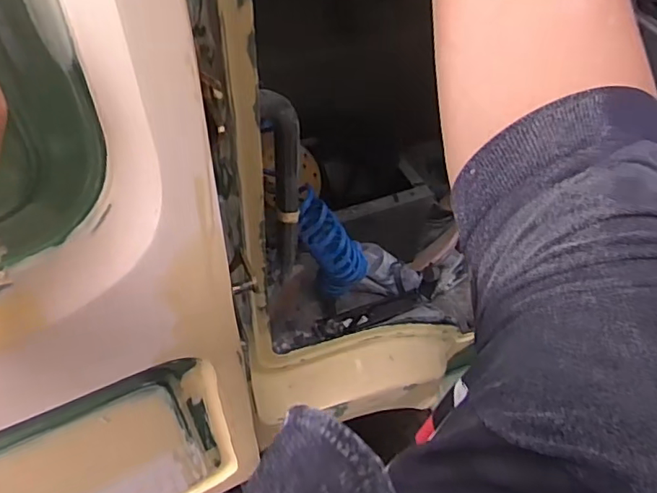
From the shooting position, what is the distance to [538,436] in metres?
0.19

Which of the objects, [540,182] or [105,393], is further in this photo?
[105,393]

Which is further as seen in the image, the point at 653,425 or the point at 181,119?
the point at 181,119

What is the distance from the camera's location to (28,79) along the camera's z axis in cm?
26.0

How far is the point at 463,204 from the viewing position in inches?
9.17

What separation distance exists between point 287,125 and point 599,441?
407 mm

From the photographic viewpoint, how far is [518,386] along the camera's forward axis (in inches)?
7.94

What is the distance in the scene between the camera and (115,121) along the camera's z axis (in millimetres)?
281

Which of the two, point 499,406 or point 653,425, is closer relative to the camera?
point 653,425

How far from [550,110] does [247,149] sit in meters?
0.29

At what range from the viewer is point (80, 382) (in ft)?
1.31

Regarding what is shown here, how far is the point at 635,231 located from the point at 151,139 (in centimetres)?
22.8

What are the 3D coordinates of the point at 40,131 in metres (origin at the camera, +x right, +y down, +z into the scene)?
(-0.148, -0.059, 0.280)

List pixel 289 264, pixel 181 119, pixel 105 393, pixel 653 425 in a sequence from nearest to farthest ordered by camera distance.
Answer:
pixel 653 425 → pixel 181 119 → pixel 105 393 → pixel 289 264

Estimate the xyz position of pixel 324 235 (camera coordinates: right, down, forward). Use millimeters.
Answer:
(-5, -15, 708)

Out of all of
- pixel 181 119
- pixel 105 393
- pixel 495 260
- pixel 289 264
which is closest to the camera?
pixel 495 260

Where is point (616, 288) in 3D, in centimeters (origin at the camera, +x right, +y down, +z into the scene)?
(9.9, 1.4, 18.9)

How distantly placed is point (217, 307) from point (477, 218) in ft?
0.77

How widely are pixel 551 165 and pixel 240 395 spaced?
0.42 meters

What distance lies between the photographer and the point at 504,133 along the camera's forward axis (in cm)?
20.9

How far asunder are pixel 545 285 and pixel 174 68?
0.20m

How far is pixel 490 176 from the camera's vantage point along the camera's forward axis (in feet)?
0.71

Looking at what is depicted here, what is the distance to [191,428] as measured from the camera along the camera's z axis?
0.57m
